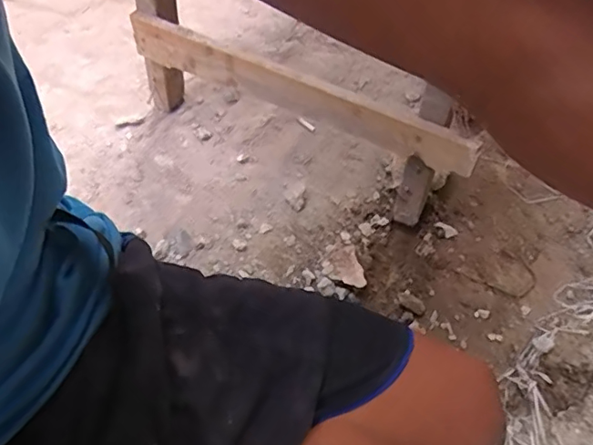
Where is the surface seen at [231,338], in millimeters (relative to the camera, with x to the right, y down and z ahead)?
(-52, 93, 426)

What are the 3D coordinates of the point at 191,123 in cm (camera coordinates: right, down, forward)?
(-20.1, -19.0, 101.1)

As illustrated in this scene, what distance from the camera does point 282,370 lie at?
16.44 inches

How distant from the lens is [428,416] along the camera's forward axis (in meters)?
0.45

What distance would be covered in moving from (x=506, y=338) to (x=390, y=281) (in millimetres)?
179

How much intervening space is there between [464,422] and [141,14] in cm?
73.7

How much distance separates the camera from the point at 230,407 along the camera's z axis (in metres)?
0.41

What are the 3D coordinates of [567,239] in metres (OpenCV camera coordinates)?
(0.419, 0.026, 0.830)

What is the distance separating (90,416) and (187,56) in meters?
0.61

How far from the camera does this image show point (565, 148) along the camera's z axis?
0.11 meters

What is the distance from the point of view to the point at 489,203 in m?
0.88

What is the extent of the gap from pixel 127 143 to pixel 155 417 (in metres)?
0.68

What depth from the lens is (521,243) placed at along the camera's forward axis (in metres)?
0.81

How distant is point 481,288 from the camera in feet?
2.50

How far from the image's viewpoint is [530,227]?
824mm

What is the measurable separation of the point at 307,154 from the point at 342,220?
16.2cm

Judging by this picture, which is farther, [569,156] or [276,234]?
[276,234]

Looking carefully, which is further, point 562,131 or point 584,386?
point 584,386

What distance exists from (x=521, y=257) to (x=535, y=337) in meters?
0.13

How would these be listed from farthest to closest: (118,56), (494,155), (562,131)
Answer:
(118,56) > (494,155) > (562,131)

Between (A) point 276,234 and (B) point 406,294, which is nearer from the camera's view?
(B) point 406,294

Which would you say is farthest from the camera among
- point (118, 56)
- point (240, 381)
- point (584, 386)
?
point (118, 56)

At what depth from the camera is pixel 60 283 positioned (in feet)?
1.33
